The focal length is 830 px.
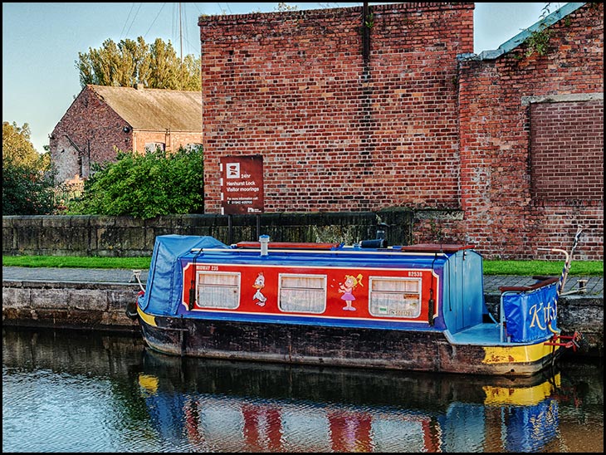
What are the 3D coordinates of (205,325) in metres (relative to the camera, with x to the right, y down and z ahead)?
(-1.45, 1.45, 12.30)

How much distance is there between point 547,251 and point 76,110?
31227 mm

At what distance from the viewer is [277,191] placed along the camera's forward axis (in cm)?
1664

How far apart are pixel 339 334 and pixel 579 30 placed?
24.0 feet

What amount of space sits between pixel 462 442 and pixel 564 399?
203 cm

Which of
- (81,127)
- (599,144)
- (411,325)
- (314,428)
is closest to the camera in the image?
(314,428)

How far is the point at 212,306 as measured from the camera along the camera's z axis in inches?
487

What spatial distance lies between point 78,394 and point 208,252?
9.93 feet

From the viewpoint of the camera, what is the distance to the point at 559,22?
48.1 ft

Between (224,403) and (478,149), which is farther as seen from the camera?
(478,149)

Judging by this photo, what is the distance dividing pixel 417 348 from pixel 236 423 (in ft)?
9.56

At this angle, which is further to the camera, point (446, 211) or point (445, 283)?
point (446, 211)

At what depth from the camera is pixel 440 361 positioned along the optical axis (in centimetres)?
1095

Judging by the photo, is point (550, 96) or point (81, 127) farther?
point (81, 127)

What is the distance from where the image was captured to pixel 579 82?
1470 centimetres

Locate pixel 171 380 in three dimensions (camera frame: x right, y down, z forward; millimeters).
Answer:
(-1806, 2102, 11375)

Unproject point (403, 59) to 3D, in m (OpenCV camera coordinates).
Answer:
(1.90, -3.20, 15.77)

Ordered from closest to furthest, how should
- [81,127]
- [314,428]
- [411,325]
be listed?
1. [314,428]
2. [411,325]
3. [81,127]

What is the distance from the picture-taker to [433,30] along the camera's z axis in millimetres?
15625

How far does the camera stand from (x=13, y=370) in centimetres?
1199

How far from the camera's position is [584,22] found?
575 inches

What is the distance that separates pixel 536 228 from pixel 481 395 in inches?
221

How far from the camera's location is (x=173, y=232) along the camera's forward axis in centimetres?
1692
